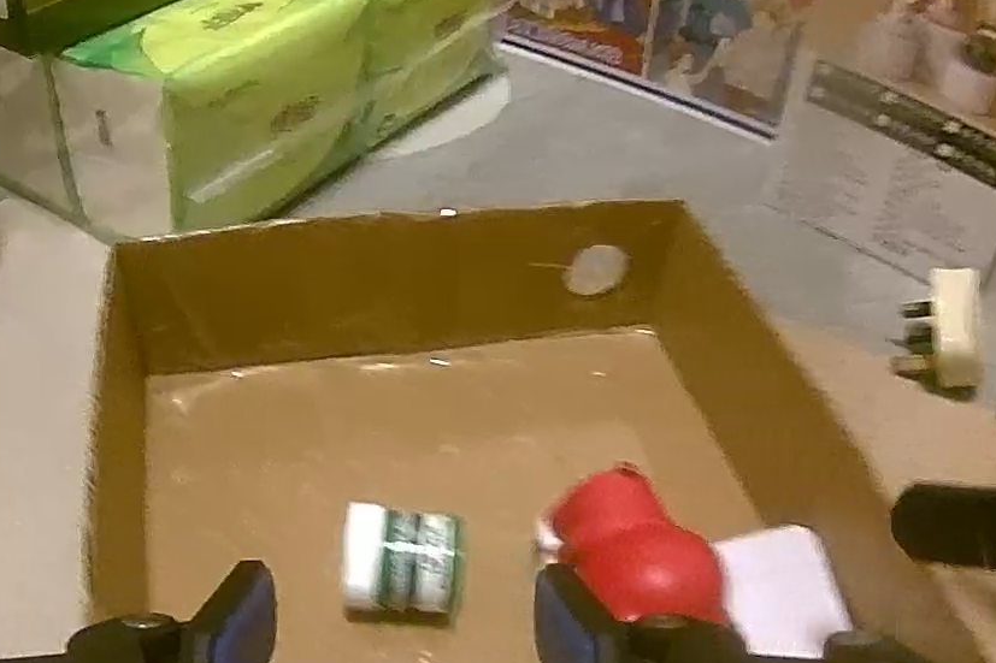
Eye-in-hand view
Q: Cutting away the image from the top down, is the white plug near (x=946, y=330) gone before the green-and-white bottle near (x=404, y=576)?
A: yes
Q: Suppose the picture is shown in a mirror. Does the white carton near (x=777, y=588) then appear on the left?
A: yes
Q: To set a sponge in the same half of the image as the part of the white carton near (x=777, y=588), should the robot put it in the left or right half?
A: right
